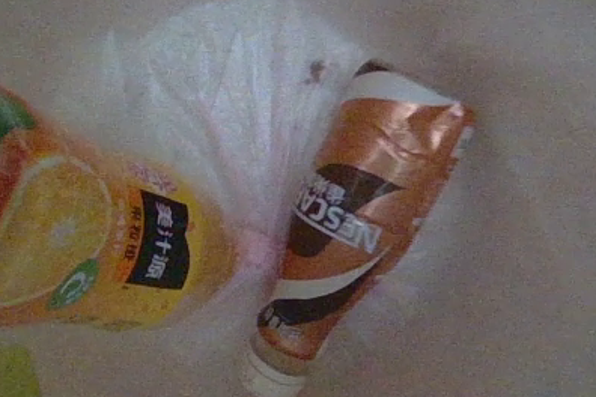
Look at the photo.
| lateral gap from the fingertips to the brown-labelled bottle at [354, 217] (cm) | 1.3 to the right |
| end effector tip to the orange juice bottle at [0, 224] distance (cm) | 6.9 |
| TCP approach distance the brown-labelled bottle at [354, 217] (cm) | 13.9 |
